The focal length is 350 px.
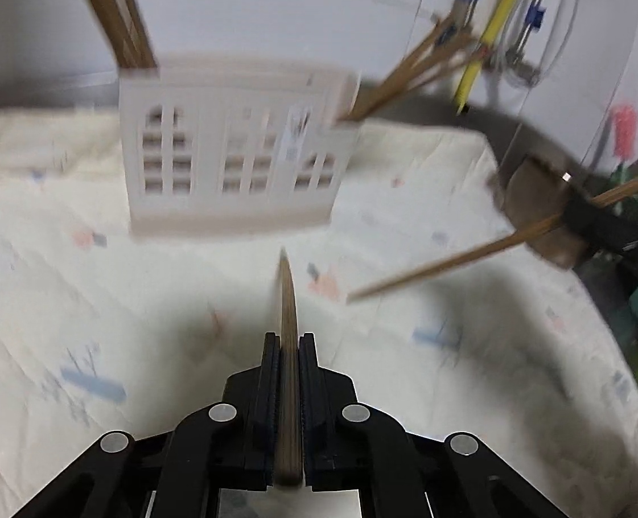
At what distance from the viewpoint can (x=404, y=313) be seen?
0.282 metres

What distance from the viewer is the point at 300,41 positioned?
1.094ft

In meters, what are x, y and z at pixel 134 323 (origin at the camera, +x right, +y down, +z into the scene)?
(-0.126, 0.045, 0.214)

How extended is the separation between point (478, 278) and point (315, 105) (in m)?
0.239

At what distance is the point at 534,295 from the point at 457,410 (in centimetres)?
20.3

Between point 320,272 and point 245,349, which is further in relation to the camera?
point 320,272

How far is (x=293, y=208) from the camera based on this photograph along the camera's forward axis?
1.011ft

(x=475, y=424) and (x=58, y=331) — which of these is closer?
(x=58, y=331)

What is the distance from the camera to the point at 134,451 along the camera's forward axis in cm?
6.2

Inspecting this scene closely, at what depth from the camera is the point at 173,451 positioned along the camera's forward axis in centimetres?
6.3

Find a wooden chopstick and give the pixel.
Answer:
[288,296]

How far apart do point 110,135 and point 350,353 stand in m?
0.282

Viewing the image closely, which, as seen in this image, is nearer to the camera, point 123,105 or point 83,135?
point 123,105

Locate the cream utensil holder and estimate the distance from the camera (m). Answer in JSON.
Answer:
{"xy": [231, 161], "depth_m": 0.249}

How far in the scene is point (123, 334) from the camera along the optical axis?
205 millimetres

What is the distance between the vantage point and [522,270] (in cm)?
37.9

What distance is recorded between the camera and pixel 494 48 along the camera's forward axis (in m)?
0.415

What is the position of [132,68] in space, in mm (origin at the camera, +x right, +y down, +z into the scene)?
(-115, -121, 175)

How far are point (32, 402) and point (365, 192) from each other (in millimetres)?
386
